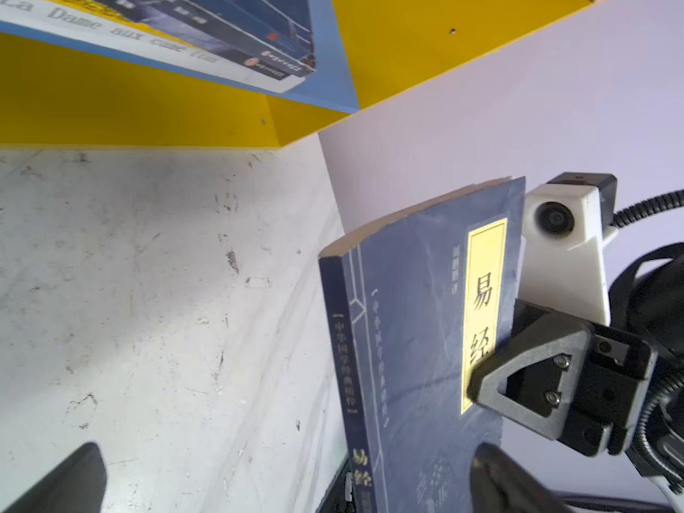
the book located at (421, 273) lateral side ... right
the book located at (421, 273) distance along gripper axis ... 0.060 m
